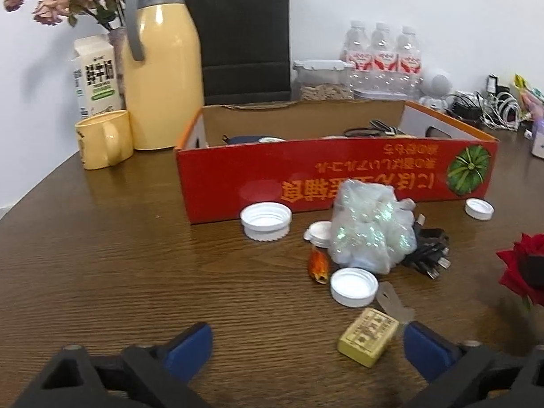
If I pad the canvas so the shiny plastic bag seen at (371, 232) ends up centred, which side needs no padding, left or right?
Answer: left
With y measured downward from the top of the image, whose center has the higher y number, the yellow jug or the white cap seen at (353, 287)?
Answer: the white cap
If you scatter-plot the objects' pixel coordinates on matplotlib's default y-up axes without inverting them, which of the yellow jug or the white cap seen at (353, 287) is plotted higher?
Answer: the white cap
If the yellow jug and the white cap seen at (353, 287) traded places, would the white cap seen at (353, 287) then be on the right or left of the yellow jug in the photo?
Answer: left
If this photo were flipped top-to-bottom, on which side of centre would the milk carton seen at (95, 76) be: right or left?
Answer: left
